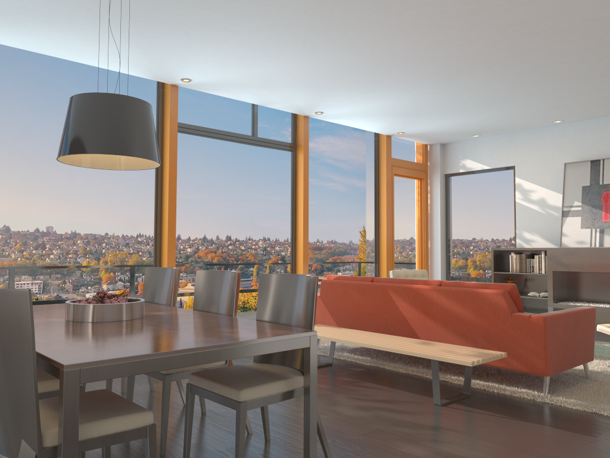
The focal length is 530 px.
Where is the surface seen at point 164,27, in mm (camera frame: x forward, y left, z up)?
(4858, 1296, 1812)

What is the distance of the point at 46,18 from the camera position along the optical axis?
4.69 metres

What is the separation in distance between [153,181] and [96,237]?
985 millimetres

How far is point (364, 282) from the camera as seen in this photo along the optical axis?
16.6 feet

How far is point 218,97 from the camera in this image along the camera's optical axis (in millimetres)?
7217

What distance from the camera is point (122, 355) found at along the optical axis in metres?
1.94

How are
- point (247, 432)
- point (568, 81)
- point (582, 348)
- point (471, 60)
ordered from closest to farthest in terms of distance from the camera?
point (247, 432)
point (582, 348)
point (471, 60)
point (568, 81)

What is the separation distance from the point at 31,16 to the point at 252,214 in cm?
372

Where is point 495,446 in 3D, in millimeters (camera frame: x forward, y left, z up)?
(2986, -1076, -1253)

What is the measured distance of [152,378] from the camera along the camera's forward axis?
411 centimetres

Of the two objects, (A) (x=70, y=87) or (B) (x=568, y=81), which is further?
(B) (x=568, y=81)

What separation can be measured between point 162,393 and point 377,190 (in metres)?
6.97

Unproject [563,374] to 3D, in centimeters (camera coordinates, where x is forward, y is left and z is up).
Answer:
(455, -223, -129)

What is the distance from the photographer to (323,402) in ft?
12.6

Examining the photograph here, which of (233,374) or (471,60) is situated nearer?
(233,374)

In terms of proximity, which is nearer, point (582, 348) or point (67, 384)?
point (67, 384)

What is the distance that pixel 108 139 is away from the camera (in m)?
2.81

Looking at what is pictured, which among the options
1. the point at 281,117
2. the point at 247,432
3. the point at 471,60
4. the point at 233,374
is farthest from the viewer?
the point at 281,117

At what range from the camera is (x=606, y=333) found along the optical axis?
16.0 feet

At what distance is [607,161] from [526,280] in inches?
86.7

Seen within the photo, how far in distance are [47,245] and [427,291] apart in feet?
13.2

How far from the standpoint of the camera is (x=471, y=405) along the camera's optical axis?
12.4 ft

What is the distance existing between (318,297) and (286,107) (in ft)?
10.4
